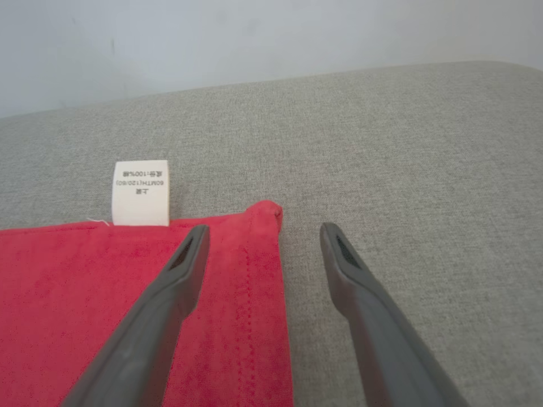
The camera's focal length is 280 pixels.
Given the point at (472,364) and the point at (242,78), return the one closer to the camera. -> point at (472,364)
Based on this photo, what's the distance between the point at (142,248) and the point at (528,268)? Measure in cm. Just the number. -> 17.2
I'm trying to tell which is farther from the camera, the point at (97,197) or the point at (328,236). -> point at (97,197)
